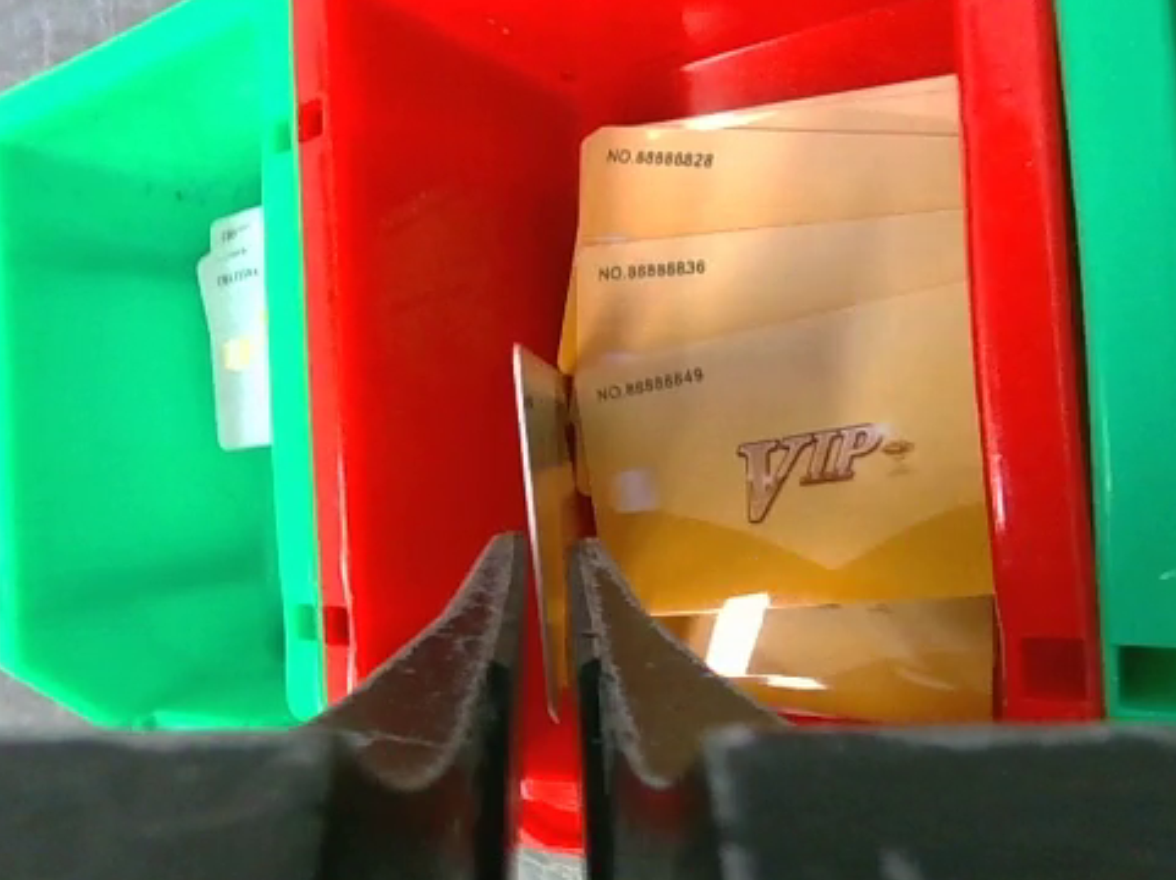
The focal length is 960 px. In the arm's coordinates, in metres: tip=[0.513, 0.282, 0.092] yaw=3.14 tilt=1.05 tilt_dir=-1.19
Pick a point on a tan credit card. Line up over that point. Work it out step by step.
Tan credit card: at (793, 460)
Spot straight below the gripper: (685, 542)
Offset right in the image ≈ 0.022 m
Offset up in the image ≈ 0.016 m
Image right, in the arm's axes = (cos(yaw), sin(yaw)) = (cos(3.14), sin(3.14)) = (-1.000, 0.002)
Image up, in the arm's axes = (-sin(yaw), cos(yaw)) = (-0.002, -1.000)
Move = offset right * image right + offset up * image up = 0.022 * (-1.000, 0.002) + 0.016 * (-0.002, -1.000) = (-0.022, -0.016) m
Target = tip + move = (0.513, 0.282) + (-0.022, -0.016) = (0.491, 0.266) m
Distance to move = sqrt((-0.022)^2 + (-0.016)^2) = 0.027 m
Lined up already (within 0.02 m)? 0.027 >= 0.02, so no
